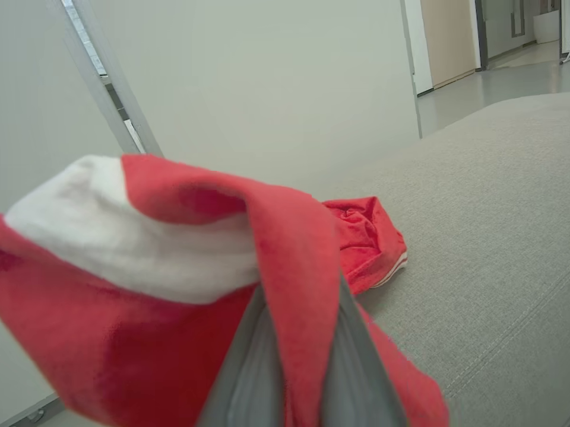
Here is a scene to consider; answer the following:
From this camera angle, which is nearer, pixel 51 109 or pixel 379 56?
pixel 51 109

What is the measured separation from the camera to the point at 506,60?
11.253 ft

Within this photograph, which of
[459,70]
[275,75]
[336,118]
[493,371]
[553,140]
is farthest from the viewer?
[459,70]

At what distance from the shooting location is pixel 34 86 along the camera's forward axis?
25.14 inches

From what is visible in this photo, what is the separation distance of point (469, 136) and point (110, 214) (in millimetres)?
773

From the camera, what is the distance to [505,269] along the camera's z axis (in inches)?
12.46

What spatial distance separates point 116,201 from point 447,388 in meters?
0.290

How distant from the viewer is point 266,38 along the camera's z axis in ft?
2.745

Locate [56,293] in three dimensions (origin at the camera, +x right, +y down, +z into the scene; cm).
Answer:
(-7.1, 2.5, 9.0)

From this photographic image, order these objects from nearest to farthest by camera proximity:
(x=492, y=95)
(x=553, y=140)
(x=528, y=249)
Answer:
1. (x=528, y=249)
2. (x=553, y=140)
3. (x=492, y=95)

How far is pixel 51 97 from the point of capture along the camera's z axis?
65.8 centimetres

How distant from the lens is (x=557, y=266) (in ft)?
1.008

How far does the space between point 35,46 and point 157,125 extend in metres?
0.291

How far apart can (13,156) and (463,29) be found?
431.8cm

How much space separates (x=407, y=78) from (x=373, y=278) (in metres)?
1.062

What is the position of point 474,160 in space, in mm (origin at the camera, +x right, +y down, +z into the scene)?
(362, -102, 544)

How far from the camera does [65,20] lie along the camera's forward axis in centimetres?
63.8

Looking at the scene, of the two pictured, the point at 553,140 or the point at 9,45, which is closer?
the point at 553,140

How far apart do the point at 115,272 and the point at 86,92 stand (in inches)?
31.19

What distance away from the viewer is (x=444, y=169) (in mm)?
546

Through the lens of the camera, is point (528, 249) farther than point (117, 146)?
No

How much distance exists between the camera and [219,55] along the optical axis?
793mm

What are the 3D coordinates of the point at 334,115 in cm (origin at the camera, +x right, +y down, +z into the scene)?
(17.0, -33.7, 99.2)
